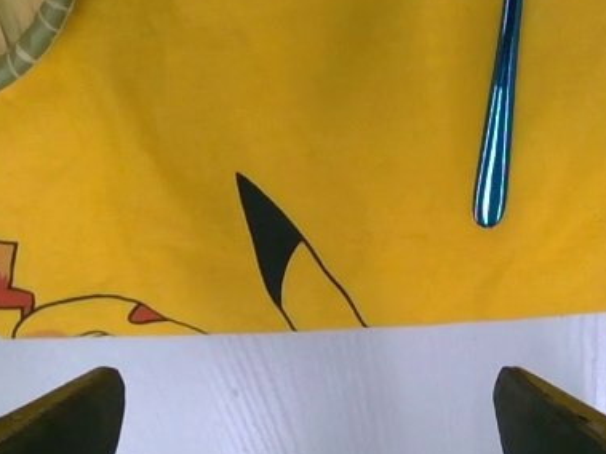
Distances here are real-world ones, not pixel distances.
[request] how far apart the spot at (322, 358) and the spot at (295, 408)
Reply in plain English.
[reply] That's roughly 39 millimeters.
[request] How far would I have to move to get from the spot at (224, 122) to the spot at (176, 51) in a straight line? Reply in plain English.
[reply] It's about 29 millimeters.
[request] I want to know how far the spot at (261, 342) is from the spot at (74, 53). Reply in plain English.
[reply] That's roughly 142 millimeters.
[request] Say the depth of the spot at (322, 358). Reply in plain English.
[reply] Somewhere near 284 millimeters.
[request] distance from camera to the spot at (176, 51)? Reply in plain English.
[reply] 225 millimeters from the camera.
